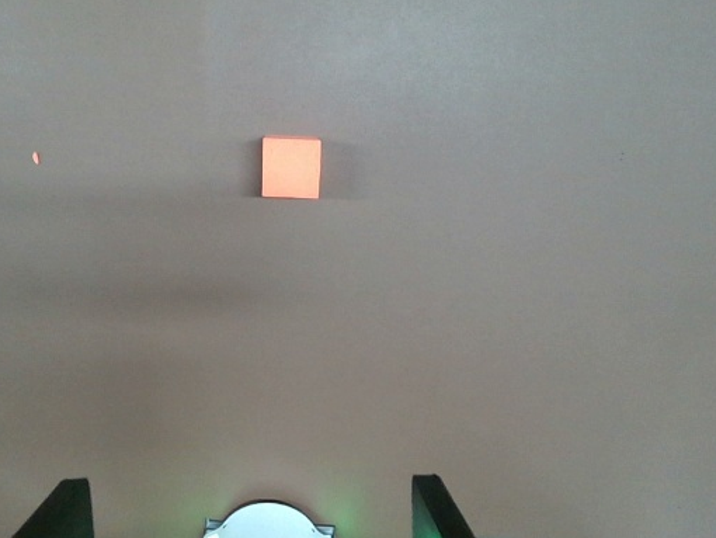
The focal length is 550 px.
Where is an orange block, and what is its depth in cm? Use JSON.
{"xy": [292, 158], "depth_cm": 57.0}
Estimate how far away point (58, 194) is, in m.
0.639
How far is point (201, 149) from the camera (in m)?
0.619
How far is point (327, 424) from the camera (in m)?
0.725
